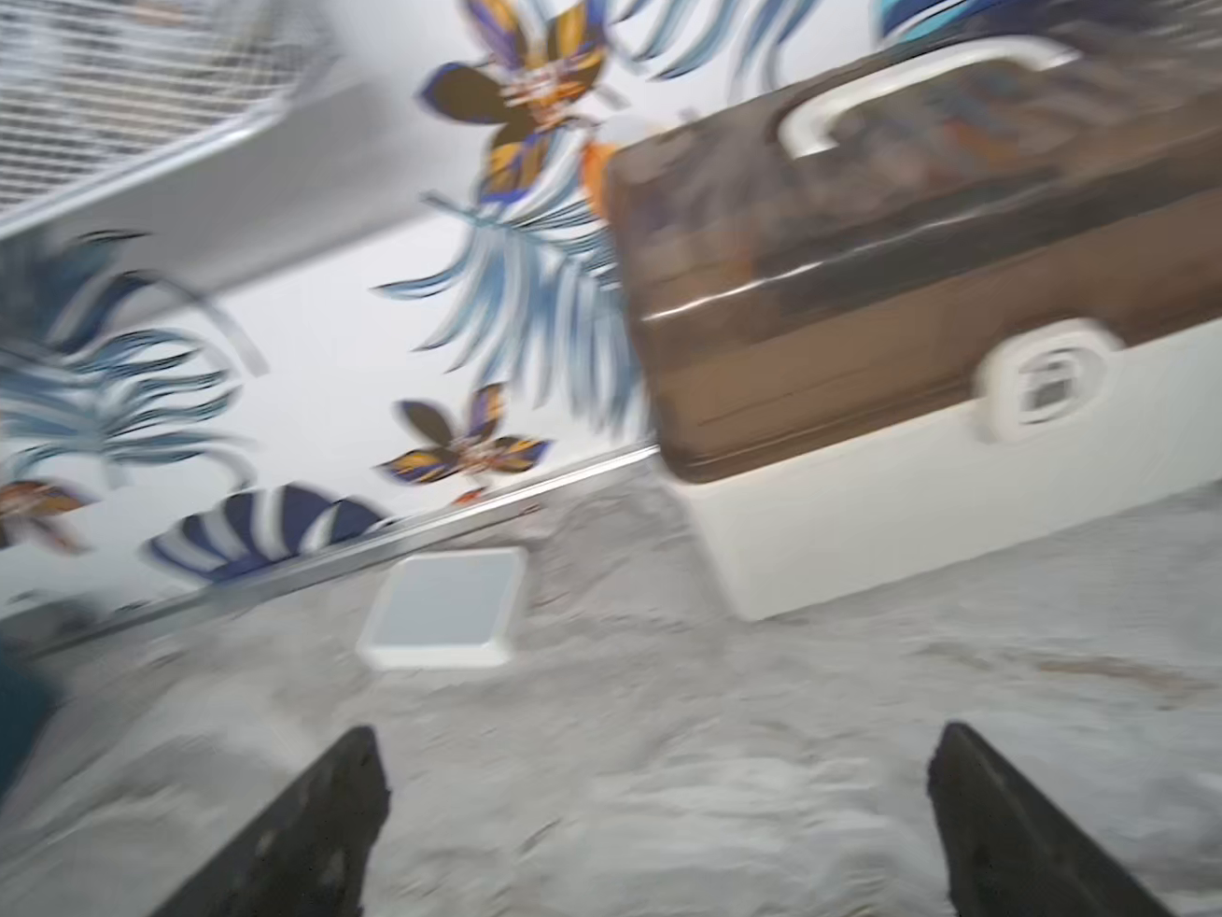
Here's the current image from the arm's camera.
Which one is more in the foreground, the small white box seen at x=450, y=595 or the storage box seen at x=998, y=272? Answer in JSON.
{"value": "storage box"}
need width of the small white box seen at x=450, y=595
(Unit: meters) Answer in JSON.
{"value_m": 0.075}
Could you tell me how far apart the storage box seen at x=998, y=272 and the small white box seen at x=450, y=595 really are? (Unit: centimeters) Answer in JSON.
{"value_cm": 36.8}
